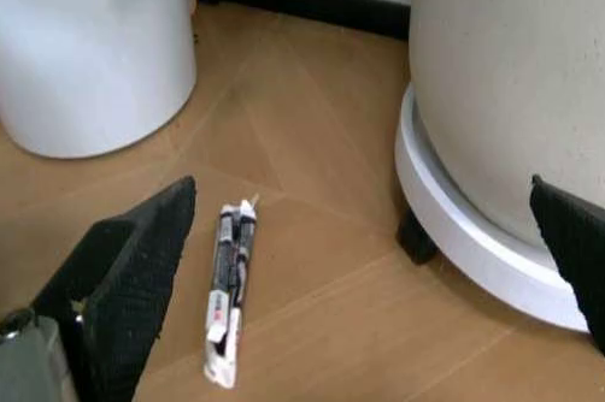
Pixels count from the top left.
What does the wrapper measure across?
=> 0.040 meters
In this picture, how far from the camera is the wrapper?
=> 0.465 meters
